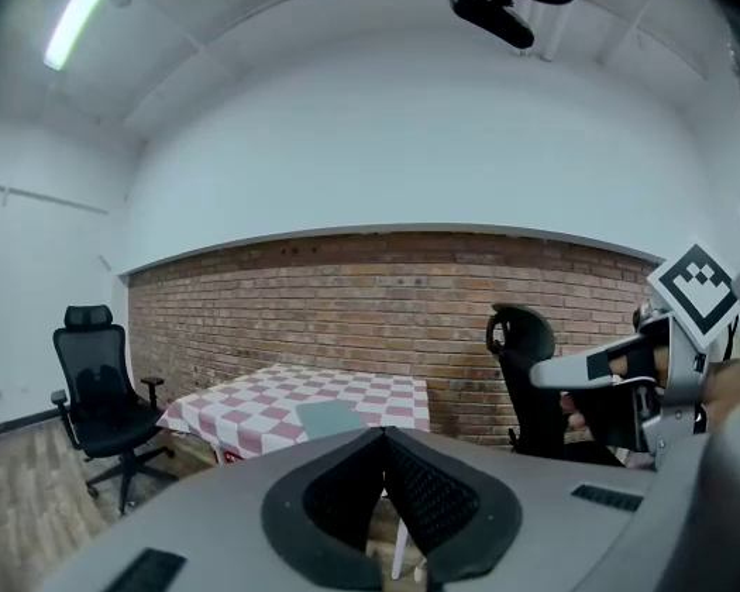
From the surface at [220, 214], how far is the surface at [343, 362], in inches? 44.9 in
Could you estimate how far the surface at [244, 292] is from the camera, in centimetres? 121.4 cm
